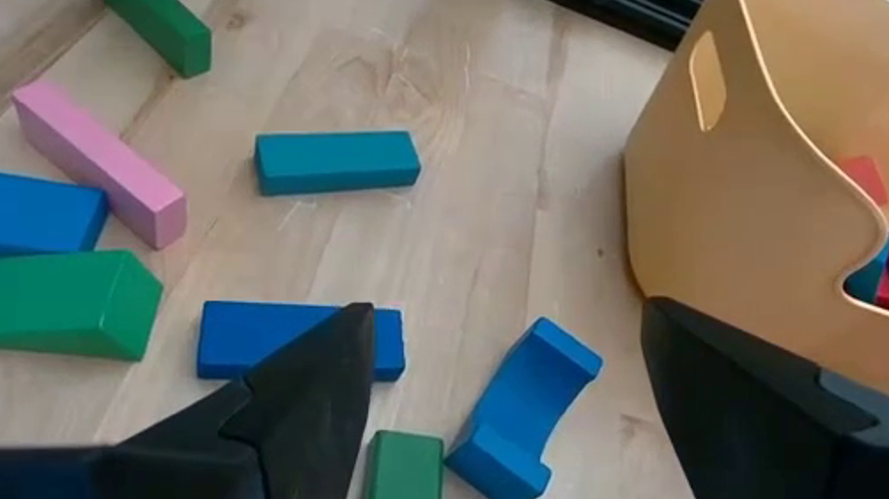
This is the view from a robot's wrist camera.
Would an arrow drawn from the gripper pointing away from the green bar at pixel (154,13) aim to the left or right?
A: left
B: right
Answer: B: right
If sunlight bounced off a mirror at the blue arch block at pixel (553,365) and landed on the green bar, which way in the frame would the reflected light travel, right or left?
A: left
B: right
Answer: A: left
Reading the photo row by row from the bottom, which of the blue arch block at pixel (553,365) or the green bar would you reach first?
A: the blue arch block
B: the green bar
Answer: A: the blue arch block
